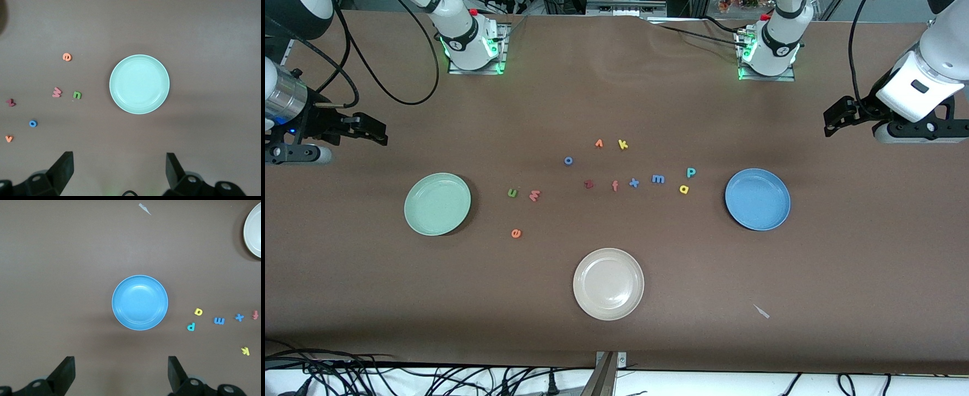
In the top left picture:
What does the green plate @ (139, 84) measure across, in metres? ~0.198 metres
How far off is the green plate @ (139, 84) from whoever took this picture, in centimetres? ~54.0 centimetres
